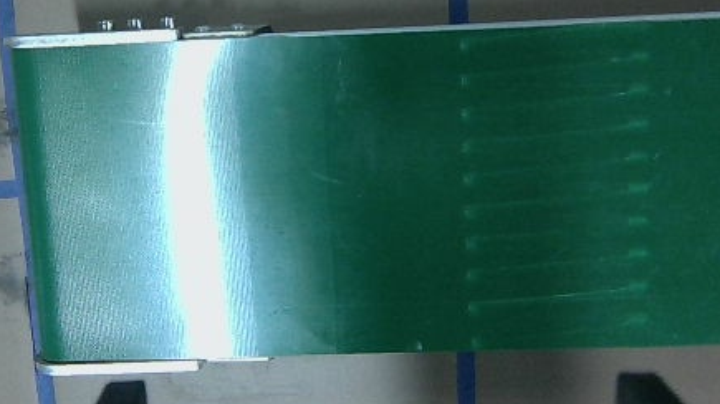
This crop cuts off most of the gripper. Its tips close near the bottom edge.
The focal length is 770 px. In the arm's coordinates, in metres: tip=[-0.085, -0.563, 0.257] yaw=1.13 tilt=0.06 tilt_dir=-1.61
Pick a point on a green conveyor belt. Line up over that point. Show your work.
Green conveyor belt: pixel (606, 182)
Spot straight below the gripper: (367, 191)
Error right in the image ≈ 0.108 m
Error up in the image ≈ 0.003 m
Image right, in the arm's axes = (cos(yaw), sin(yaw)) = (cos(1.13), sin(1.13)) = (0.427, 0.904)
Image up, in the arm's axes = (-sin(yaw), cos(yaw)) = (-0.904, 0.427)
Move = error right * image right + error up * image up = 0.108 * (0.427, 0.904) + 0.003 * (-0.904, 0.427) = (0.043, 0.099) m
New position = tip + move = (-0.085, -0.563) + (0.043, 0.099) = (-0.042, -0.464) m
Length of the move = sqrt(0.043^2 + 0.099^2) = 0.108 m
Lined up before moving (within 0.02 m)? 0.108 >= 0.02, so no
